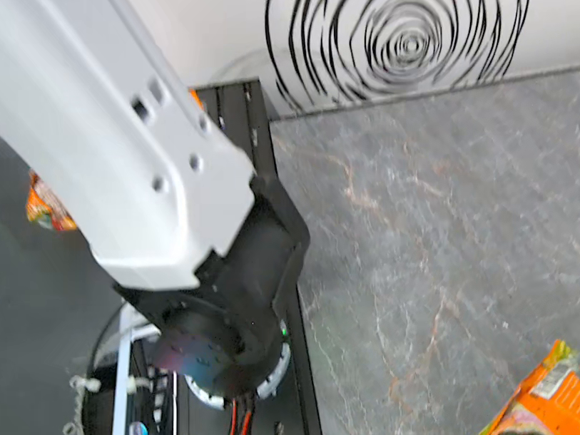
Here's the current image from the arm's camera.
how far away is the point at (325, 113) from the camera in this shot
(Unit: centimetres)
51.8
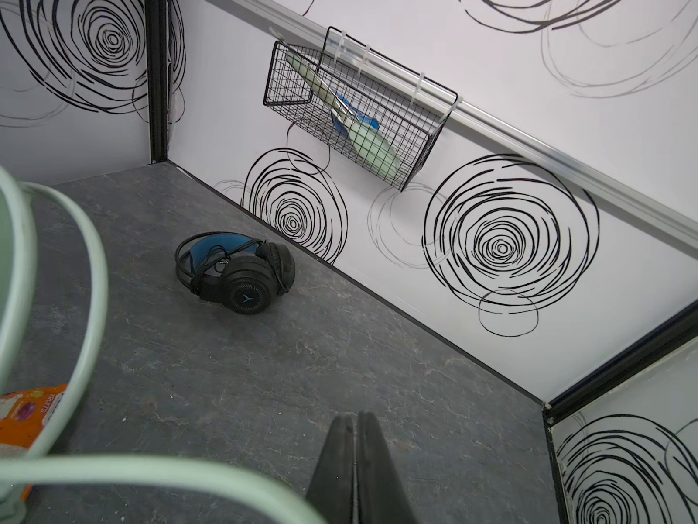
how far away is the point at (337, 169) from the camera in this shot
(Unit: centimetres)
68.4
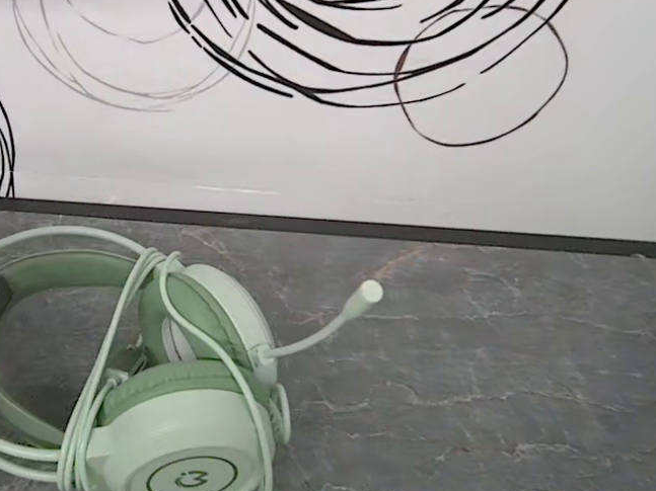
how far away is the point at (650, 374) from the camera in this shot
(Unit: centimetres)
55.0
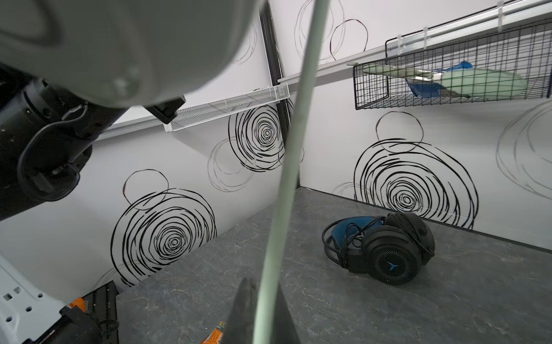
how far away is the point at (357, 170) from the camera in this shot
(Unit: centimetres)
78.0
